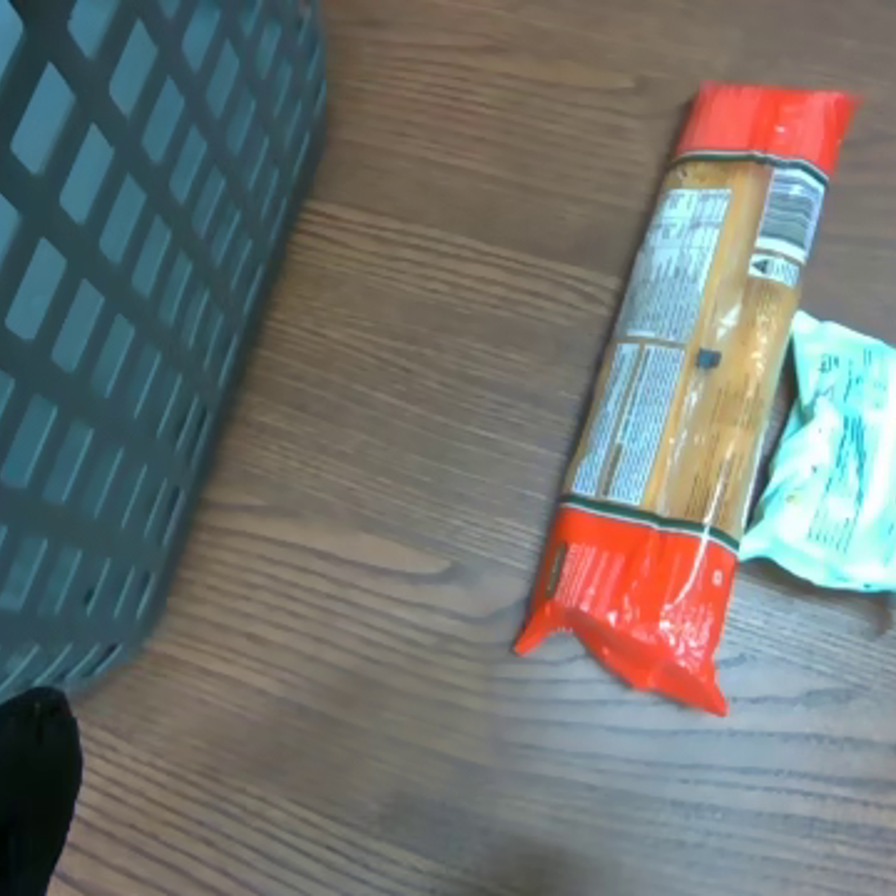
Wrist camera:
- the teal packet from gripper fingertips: 286 mm
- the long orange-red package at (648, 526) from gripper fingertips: 246 mm
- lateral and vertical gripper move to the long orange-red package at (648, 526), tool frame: right by 65 mm and down by 102 mm
